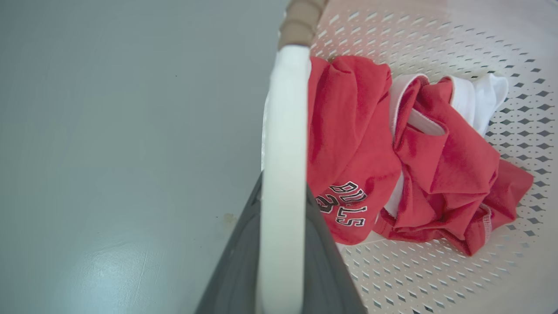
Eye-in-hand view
proximity winner the point at (508, 142) vs the point at (337, 90) = point at (337, 90)
proximity winner the point at (418, 263) vs the point at (450, 299) = point at (450, 299)
3D dist the point at (508, 142) to the point at (337, 90) (cm) = 21.5
